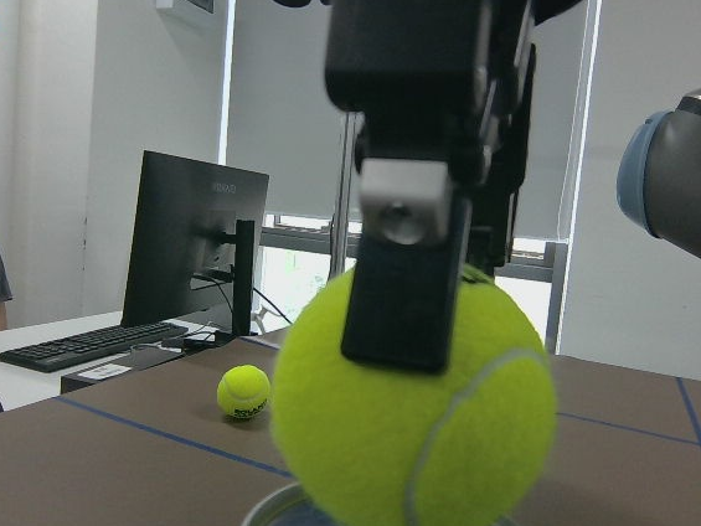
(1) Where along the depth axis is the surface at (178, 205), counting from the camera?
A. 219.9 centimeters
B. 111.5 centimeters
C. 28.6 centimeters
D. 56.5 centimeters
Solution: B
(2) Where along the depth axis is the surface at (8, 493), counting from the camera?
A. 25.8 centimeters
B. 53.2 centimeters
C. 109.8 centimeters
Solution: B
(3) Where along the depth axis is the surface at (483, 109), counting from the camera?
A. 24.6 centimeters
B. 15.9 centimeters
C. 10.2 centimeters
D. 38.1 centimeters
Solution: C
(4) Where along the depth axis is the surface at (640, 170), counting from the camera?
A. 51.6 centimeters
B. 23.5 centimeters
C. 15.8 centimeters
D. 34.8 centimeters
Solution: D
